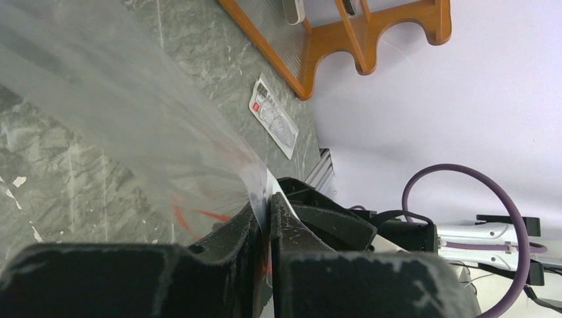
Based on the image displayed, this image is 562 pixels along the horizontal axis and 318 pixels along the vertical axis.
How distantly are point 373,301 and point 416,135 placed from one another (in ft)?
2.450

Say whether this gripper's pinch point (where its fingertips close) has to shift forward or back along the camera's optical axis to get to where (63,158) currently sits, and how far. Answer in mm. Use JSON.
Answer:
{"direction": "forward", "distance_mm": 96}

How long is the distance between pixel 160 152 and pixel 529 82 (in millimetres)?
688

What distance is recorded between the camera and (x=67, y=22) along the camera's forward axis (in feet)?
0.883

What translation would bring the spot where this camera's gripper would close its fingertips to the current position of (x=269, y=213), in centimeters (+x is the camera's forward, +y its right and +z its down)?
(-3.3, 0.2, 0.4)

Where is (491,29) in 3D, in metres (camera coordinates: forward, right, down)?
(0.549, 0.410, -0.255)

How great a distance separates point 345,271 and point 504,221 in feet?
1.707

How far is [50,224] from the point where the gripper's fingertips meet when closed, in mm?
208

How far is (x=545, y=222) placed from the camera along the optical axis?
66.0 centimetres

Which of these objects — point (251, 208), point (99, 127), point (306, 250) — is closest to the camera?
point (306, 250)

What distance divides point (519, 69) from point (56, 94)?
2.455 feet

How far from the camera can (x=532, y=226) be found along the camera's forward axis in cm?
40.2

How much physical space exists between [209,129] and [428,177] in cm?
59.1

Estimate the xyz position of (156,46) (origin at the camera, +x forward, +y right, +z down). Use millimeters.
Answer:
(332, -145, -134)

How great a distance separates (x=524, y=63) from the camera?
54.9 centimetres

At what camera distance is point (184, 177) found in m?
0.360

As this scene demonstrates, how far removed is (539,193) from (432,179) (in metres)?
0.217

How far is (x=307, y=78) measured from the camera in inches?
25.50

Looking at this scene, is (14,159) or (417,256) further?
(14,159)

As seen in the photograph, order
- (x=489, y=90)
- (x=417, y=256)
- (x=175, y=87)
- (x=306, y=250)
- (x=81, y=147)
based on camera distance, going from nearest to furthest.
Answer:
(x=417, y=256) < (x=306, y=250) < (x=81, y=147) < (x=175, y=87) < (x=489, y=90)

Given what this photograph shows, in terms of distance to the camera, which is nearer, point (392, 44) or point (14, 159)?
point (14, 159)

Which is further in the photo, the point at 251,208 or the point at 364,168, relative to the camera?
the point at 364,168

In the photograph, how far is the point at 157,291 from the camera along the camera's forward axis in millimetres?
32

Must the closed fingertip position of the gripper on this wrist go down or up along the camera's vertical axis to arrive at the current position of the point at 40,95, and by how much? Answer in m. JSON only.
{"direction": "up", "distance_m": 0.073}

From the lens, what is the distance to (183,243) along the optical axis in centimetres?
36.0

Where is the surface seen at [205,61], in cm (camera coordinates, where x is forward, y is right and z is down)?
(39.7, -10.5, -13.9)

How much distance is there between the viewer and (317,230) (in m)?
0.245
